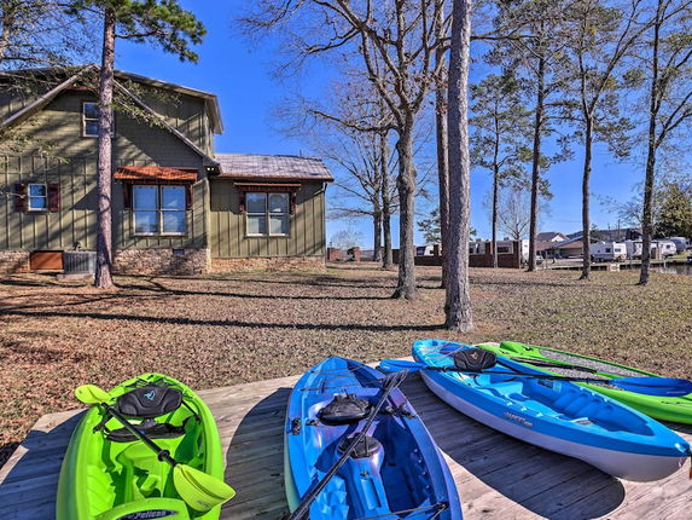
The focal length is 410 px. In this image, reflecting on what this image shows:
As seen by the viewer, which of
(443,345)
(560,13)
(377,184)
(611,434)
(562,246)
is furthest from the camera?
(562,246)

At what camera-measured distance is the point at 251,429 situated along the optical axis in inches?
137

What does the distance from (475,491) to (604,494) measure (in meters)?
0.78

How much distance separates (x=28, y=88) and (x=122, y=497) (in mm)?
13389

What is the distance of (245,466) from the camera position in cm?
292

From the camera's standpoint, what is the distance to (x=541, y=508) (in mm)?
2296

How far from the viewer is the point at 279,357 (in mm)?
5980

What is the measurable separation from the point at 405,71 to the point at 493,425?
8.27 meters

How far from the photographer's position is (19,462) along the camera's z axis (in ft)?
10.1

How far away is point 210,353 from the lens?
617 cm

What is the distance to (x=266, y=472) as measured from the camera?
283 cm

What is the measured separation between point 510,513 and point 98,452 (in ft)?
8.31

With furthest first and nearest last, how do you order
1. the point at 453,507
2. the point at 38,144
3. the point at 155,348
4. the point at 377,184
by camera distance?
the point at 377,184 → the point at 38,144 → the point at 155,348 → the point at 453,507

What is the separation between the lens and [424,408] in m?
3.68

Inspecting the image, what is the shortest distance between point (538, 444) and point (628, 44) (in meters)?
16.7

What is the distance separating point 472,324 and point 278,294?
542 centimetres

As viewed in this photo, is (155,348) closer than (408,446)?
No

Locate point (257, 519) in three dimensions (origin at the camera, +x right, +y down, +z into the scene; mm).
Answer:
(-495, 1481, 2371)

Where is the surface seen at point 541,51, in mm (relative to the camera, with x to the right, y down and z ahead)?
(4631, -4910, 9264)

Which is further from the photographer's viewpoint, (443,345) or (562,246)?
(562,246)

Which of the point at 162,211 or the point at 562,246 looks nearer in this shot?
the point at 162,211

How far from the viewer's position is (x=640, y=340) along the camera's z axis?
6.48 metres

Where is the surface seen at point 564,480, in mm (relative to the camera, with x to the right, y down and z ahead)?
(1415, 1424, 2521)
